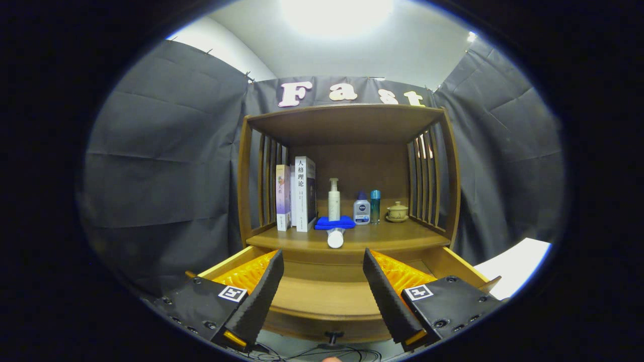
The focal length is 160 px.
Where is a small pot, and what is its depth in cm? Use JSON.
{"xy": [396, 210], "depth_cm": 54.8}
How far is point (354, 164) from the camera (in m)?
0.674
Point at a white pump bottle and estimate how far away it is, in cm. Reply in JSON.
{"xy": [334, 194], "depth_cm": 57.6}
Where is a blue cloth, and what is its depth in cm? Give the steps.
Location: (345, 222)
Endpoints: (316, 223), (354, 221)
Size in the image = √((354 - 316)² + (223 - 221)²) = 38 px
Physical size ≈ 12.2 cm
Distance = focal length · physical size / size in the image = 160 · 12.2 / 38 = 51.4 cm
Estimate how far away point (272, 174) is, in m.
0.532
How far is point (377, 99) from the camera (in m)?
1.206
